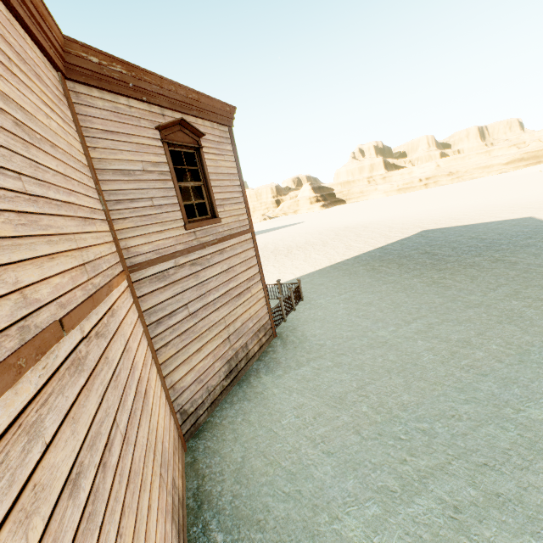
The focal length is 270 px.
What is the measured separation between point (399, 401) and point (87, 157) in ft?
22.8

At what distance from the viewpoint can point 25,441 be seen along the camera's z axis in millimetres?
1396

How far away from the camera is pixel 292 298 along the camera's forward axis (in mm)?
10922

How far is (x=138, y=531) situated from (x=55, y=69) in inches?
218

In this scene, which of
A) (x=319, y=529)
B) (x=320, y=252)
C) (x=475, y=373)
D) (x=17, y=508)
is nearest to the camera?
(x=17, y=508)

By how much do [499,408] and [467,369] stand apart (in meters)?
1.15

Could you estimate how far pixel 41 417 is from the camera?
1.57 metres

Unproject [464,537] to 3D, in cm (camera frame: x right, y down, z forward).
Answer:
(230, 317, 324)

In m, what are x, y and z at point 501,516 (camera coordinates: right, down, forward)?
(2.85, 3.03, 3.36)

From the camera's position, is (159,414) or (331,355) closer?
(159,414)

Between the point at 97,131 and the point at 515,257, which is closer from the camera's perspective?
the point at 97,131

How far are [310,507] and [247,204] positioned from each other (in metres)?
7.02

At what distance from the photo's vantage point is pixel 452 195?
46.3m

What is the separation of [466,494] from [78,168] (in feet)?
22.1

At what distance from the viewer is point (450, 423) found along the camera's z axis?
4723mm

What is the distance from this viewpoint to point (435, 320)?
8148 mm

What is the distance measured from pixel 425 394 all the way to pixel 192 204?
318 inches

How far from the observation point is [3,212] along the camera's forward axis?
1744 millimetres

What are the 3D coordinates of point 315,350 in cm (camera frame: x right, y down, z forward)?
(126, 230, 786)

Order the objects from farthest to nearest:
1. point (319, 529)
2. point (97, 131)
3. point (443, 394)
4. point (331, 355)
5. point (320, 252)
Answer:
point (320, 252) → point (331, 355) → point (443, 394) → point (97, 131) → point (319, 529)

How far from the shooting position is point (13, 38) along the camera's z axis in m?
2.63

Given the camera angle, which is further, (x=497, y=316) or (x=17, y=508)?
(x=497, y=316)

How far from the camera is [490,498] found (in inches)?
140
